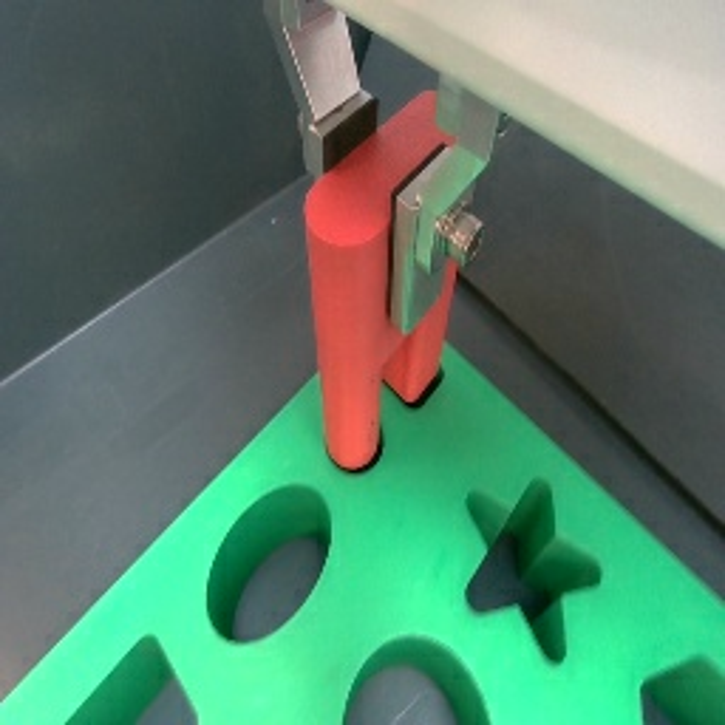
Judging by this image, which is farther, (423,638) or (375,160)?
(423,638)

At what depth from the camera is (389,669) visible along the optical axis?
19.8 cm

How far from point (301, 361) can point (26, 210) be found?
0.171m

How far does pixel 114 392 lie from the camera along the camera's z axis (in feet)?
0.876

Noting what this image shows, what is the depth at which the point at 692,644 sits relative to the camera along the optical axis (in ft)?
0.539

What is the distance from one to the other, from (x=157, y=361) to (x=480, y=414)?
0.198 meters

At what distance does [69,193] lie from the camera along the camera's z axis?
26.3cm

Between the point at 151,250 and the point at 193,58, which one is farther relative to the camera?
the point at 151,250

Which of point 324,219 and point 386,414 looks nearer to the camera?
point 324,219

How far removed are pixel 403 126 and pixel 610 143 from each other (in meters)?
0.078

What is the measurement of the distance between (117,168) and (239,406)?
13.7 cm

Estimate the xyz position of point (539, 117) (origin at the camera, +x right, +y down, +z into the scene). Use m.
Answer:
(0.031, -0.030, 0.073)

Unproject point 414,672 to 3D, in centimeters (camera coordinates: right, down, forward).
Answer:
(2.7, 10.5, 19.8)

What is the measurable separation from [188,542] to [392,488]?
85 millimetres

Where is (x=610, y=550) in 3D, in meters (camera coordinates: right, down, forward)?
(0.105, 0.058, 0.180)

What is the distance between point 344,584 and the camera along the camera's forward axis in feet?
0.563

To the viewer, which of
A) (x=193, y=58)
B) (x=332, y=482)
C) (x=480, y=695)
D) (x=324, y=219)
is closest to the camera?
(x=324, y=219)

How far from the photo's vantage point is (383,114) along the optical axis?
0.337 meters

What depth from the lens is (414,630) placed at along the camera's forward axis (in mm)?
165

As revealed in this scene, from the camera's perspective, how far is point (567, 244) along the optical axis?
267mm

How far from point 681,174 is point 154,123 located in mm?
295

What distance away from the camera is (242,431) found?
0.257 metres

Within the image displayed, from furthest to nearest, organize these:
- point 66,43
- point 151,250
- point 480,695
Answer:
1. point 151,250
2. point 66,43
3. point 480,695
